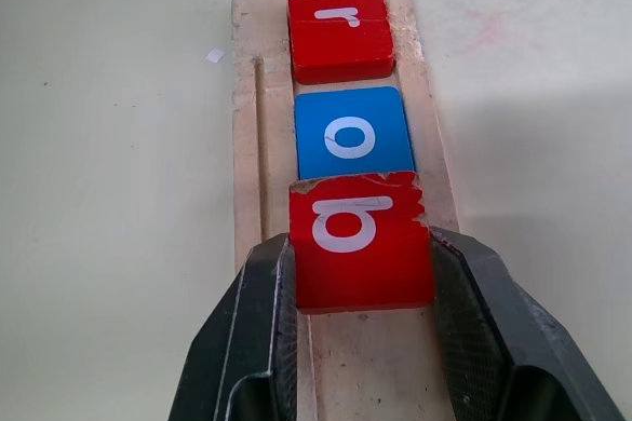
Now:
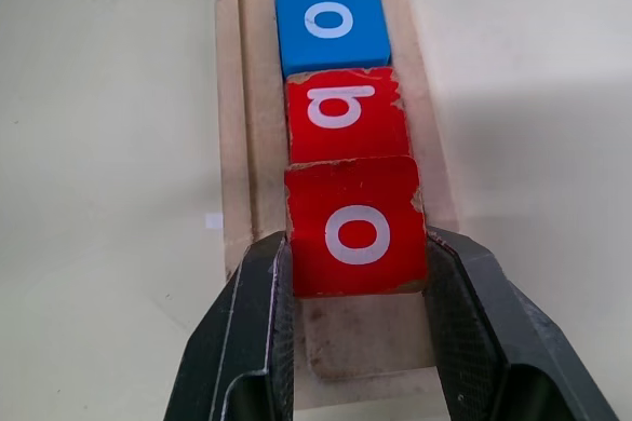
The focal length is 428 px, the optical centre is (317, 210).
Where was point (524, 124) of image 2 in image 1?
[560, 247]
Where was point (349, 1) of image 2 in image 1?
[371, 114]
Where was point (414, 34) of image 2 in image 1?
[440, 147]
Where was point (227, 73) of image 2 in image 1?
[244, 192]
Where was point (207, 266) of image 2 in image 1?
hidden
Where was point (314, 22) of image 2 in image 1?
[335, 139]
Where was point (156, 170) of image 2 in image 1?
[171, 295]
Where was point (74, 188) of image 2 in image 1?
[90, 313]
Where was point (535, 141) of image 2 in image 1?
[572, 268]
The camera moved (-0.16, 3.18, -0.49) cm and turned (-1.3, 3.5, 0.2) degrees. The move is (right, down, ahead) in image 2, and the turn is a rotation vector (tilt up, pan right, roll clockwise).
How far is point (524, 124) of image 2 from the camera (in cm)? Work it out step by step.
Same point in image 1: (560, 247)
Lens distortion: small
With the camera's turn undone = (560, 247) rotated by (1.3, -3.5, -0.2) degrees = (526, 235)
Shift in y = 235 − 124 = 111 px
Pixels from centre = 235 − 210 = 25 px
Depth = (focal length × move down − pixels from centre × move ahead) ÷ shift = (428 × 3.18 − 25 × (-0.49)) ÷ 111 = (1361.04 − (-12.25)) ÷ 111 = 1373.29 ÷ 111 = 12.4 cm
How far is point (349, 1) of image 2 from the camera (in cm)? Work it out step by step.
Same point in image 1: (371, 114)
Lens distortion: small
With the camera's turn undone = (371, 114) rotated by (1.3, -3.5, -0.2) degrees = (344, 104)
Shift in y = 104 − 1 = 103 px
Pixels from centre = 104 − 210 = -106 px
Depth = (focal length × move down − pixels from centre × move ahead) ÷ shift = (428 × 3.18 − (-106) × (-0.49)) ÷ 103 = (1361.04 − 51.94) ÷ 103 = 1309.1 ÷ 103 = 12.7 cm
